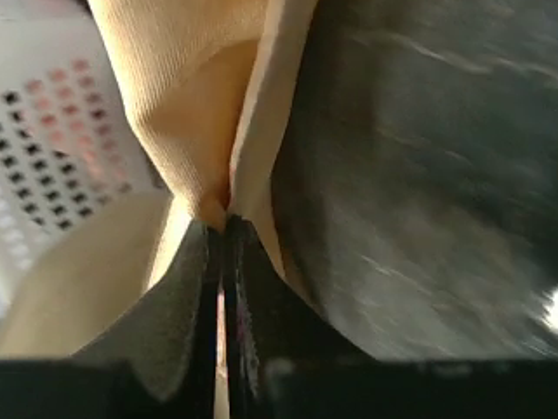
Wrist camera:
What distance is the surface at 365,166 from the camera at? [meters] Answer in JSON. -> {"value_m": 0.136}
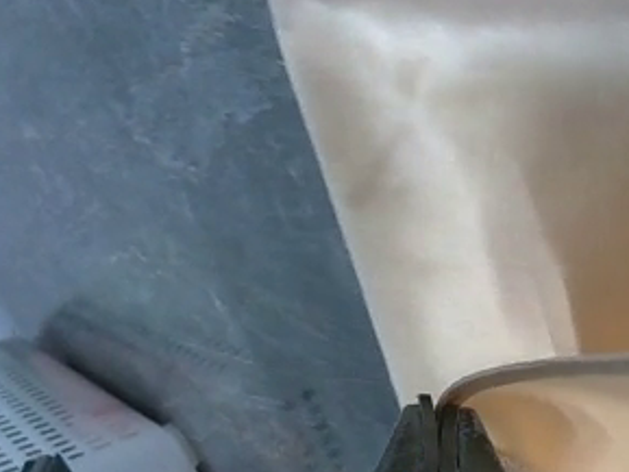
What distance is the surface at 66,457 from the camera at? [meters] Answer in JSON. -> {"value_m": 0.442}
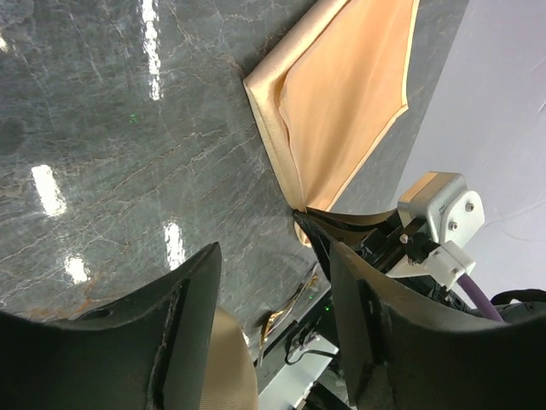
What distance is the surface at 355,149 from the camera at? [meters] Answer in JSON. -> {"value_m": 0.402}
